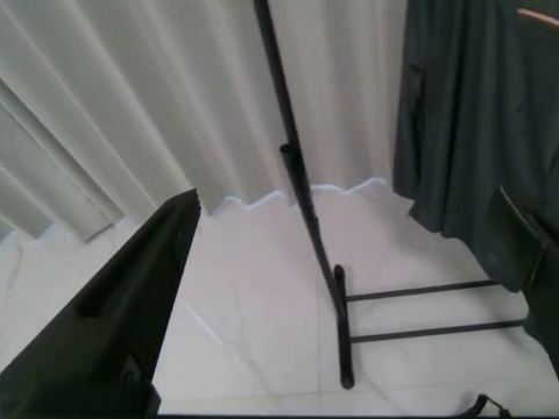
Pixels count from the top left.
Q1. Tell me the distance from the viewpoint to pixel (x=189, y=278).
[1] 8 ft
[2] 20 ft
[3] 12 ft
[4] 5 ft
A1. 4

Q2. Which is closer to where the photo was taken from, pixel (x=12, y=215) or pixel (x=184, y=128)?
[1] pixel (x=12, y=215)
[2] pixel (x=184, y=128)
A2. 2

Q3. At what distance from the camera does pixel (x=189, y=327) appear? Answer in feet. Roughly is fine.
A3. 4 ft

